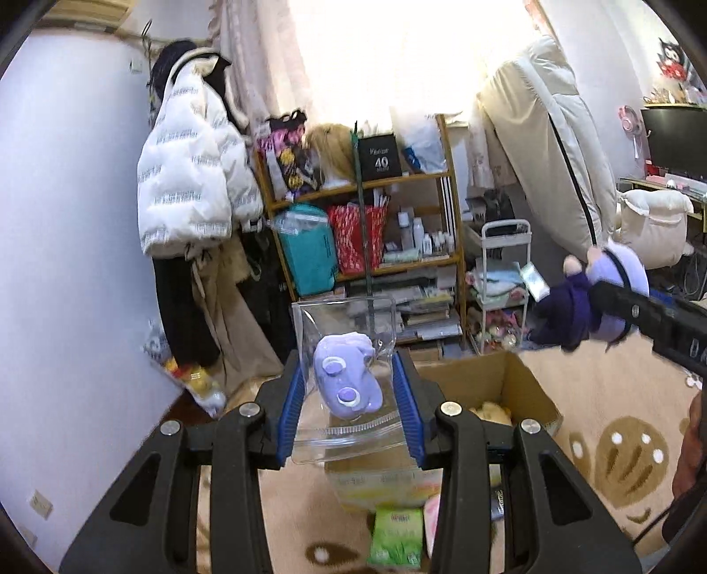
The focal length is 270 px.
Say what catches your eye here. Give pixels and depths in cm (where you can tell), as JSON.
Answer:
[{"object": "beige patterned carpet", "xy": [619, 398]}, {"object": "plush doll", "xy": [584, 303]}, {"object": "small lavender plush", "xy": [347, 382], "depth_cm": 10.8}, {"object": "open cardboard box", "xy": [526, 389], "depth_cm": 26.6}]

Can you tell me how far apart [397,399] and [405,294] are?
99.6cm

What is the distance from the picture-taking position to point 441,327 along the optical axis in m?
1.08

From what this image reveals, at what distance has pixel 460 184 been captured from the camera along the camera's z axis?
1.08m

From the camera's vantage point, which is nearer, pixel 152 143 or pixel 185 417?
pixel 152 143

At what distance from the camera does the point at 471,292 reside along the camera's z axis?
0.96 metres

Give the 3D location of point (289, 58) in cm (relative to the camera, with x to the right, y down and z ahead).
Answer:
(-26.1, -99.5, 84.8)

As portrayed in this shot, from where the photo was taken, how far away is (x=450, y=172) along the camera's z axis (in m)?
0.84

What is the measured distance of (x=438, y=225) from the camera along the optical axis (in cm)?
114.9

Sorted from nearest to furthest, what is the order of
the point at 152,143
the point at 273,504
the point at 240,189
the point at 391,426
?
the point at 391,426
the point at 273,504
the point at 152,143
the point at 240,189

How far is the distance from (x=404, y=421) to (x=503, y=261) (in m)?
1.08

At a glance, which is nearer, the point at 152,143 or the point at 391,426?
the point at 391,426

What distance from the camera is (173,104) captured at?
1.906 feet

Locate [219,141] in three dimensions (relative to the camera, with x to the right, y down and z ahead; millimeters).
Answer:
(-421, -477, 720)

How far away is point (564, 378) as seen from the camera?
34.6 cm

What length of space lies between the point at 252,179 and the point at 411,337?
860mm

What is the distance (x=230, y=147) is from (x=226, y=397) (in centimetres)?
96.5

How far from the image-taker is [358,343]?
0.11 metres
